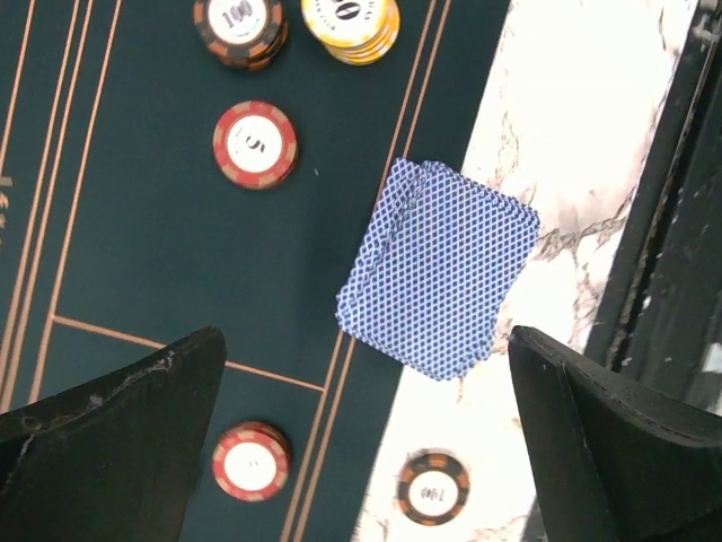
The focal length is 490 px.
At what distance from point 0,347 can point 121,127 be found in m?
0.14

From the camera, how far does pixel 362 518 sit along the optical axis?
27.9 cm

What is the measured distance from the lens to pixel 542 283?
0.866ft

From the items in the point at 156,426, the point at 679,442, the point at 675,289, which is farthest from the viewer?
the point at 675,289

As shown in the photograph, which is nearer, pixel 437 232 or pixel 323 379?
pixel 437 232

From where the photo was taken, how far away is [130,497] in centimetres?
9.5

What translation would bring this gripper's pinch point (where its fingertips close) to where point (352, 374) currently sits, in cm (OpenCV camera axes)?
(-0.7, 3.6, 12.0)

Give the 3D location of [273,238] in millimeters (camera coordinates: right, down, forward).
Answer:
(-46, -17, 262)

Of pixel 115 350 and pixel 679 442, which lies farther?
pixel 115 350

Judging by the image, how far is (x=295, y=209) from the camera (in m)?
0.26

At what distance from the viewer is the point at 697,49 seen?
249 mm

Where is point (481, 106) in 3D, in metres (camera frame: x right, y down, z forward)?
(0.063, -0.086, 0.254)

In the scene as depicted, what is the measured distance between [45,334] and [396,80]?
22.9 cm

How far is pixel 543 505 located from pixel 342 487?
181 millimetres

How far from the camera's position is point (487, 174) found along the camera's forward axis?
10.16 inches

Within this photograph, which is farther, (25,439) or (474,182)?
(474,182)

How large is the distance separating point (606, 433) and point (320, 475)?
22.1 centimetres

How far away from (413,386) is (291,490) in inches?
3.58

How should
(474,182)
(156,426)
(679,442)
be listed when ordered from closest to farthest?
1. (679,442)
2. (156,426)
3. (474,182)

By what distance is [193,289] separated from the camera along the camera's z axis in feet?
0.87

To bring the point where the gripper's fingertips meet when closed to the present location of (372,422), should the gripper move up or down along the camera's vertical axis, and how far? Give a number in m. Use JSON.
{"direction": "down", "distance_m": 0.064}

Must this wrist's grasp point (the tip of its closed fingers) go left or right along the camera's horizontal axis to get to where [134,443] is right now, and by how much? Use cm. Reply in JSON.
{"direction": "left", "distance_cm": 4.6}

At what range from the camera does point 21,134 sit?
0.850 feet

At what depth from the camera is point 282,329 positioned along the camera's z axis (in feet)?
0.88

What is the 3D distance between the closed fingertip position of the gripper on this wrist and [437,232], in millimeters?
107

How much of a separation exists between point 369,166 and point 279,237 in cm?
6.0

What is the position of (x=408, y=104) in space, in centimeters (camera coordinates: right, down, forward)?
(2.5, -8.6, 25.3)
